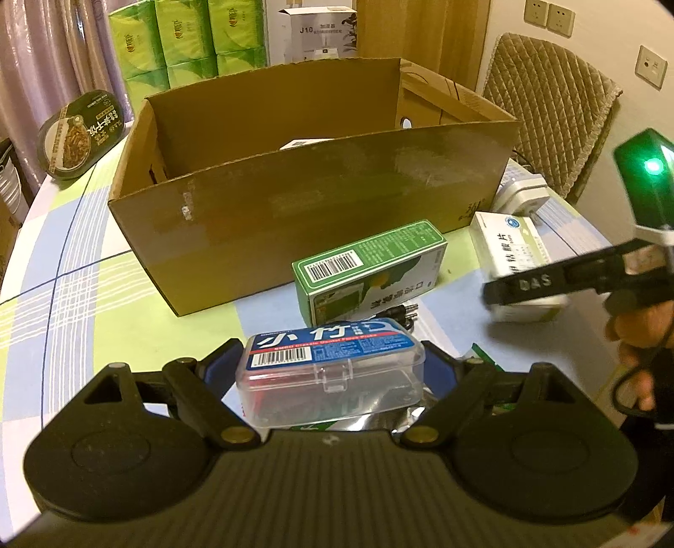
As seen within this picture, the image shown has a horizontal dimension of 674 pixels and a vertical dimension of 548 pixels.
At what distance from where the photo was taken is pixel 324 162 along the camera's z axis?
0.621 ft

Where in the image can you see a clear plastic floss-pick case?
(331,373)

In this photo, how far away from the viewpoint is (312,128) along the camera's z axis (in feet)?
1.26

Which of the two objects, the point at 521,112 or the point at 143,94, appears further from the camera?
the point at 521,112

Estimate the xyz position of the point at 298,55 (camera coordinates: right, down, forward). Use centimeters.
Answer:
(-6.4, -40.3, 48.8)

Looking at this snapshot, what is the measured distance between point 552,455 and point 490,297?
167mm

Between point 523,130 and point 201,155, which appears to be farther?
point 523,130

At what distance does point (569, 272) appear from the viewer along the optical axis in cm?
14.1

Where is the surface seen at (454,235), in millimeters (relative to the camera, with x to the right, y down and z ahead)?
(125, -36, 308)

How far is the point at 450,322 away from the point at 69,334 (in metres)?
0.35

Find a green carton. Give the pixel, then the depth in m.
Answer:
[371,270], 0.205 m

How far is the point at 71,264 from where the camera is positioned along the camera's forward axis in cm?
27.6

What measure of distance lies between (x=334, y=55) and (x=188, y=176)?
20.05 inches

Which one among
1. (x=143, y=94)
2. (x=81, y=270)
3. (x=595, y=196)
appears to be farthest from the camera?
(x=595, y=196)

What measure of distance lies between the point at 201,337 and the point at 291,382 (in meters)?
0.15

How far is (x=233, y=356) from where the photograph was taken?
0.400ft

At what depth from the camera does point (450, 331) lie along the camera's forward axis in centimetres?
23.7

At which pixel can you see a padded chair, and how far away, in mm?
[552, 114], 629 mm

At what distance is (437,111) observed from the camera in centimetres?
32.8

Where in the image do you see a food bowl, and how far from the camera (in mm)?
(80, 135), 375 mm

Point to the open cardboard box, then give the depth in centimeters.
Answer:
(295, 211), 21.1 centimeters

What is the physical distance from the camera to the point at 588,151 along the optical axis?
0.57m
